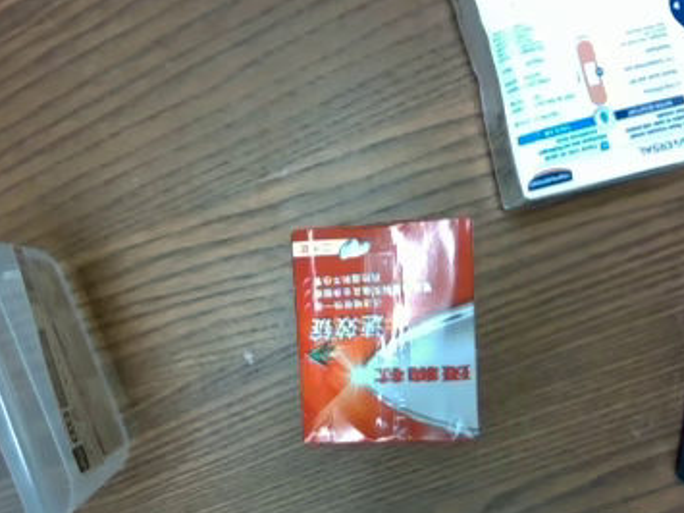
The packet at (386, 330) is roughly 7 centimetres across.
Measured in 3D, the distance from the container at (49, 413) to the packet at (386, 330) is 13 centimetres.
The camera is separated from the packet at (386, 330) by 24 centimetres.
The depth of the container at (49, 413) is 22 centimetres.
